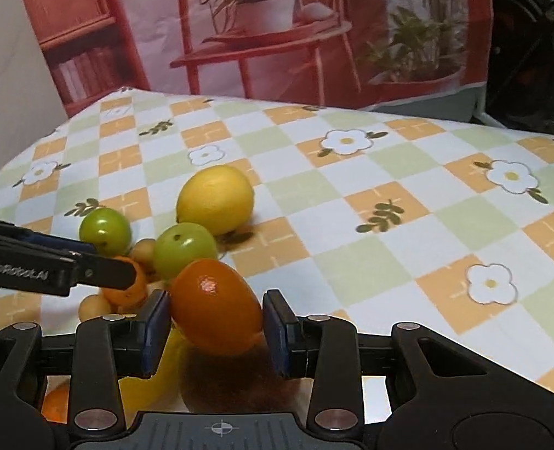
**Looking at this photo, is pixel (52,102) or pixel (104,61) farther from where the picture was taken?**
Pixel (52,102).

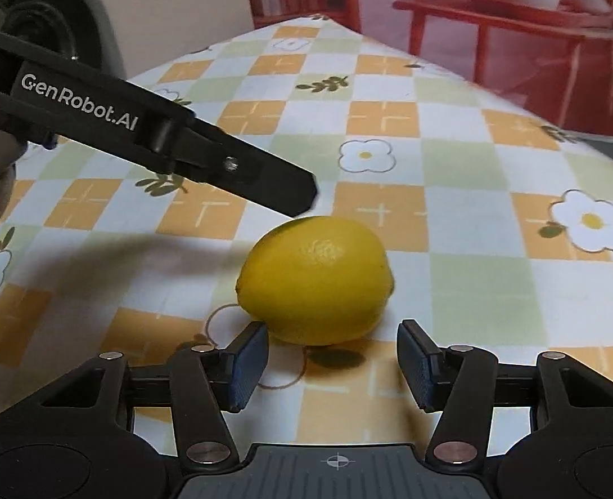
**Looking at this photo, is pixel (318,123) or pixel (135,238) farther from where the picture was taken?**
Pixel (318,123).

